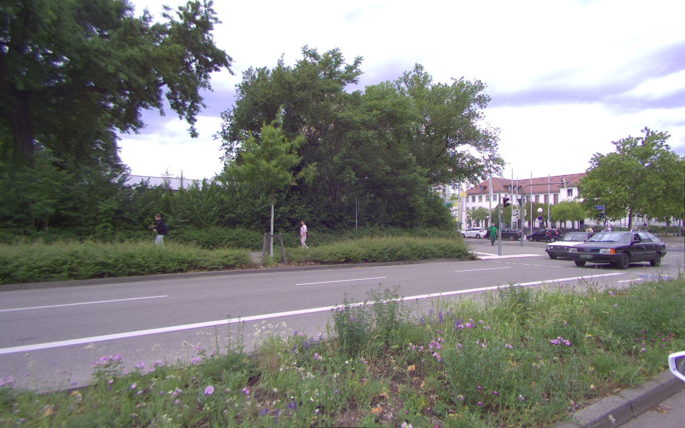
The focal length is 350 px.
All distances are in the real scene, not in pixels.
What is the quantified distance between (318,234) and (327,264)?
24.8 feet

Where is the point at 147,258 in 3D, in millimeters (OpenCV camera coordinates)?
(-5855, 1180, 10420)

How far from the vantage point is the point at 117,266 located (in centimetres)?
1012

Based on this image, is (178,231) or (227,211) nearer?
(178,231)

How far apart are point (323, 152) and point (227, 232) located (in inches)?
282

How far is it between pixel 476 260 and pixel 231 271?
1004 centimetres

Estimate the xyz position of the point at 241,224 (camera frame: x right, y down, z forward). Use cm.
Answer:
(-552, 41, 1877)

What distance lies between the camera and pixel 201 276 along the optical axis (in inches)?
395

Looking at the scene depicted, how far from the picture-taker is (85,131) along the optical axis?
19.9 metres

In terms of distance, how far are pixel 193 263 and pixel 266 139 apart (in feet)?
15.8

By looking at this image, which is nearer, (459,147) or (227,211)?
(227,211)

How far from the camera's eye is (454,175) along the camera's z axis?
33264 millimetres

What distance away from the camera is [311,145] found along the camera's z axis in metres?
21.8

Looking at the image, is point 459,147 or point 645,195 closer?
point 459,147

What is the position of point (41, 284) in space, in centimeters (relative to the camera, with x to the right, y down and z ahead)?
(-779, 167, 903)

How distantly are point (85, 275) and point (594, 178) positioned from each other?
5008 cm

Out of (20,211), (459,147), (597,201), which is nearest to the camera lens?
(20,211)

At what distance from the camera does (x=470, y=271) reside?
37.3ft

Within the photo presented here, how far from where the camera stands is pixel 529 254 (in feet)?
60.0

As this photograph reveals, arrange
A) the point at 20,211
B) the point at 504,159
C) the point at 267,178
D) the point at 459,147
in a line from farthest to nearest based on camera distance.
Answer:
the point at 459,147
the point at 504,159
the point at 20,211
the point at 267,178

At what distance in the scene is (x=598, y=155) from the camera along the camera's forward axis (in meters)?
42.4

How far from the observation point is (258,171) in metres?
12.7

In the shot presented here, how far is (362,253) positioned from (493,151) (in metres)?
25.6
